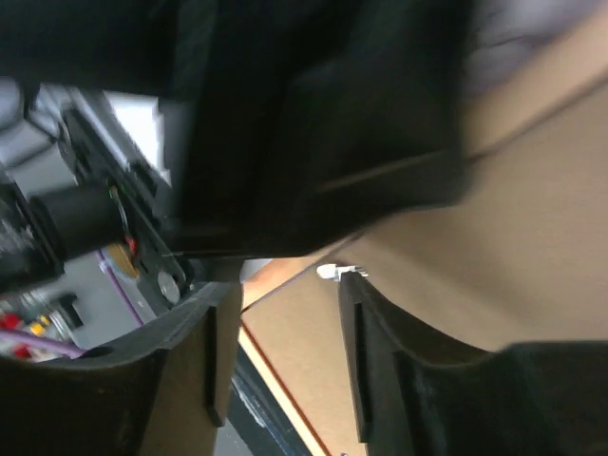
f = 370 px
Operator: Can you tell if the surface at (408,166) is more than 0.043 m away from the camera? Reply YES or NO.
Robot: YES
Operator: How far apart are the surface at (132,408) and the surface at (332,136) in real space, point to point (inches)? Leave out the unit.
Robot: 2.1
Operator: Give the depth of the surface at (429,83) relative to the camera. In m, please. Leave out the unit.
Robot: 0.079
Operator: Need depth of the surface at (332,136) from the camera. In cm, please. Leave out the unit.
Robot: 6.4
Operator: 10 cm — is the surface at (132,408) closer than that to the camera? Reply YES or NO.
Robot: YES
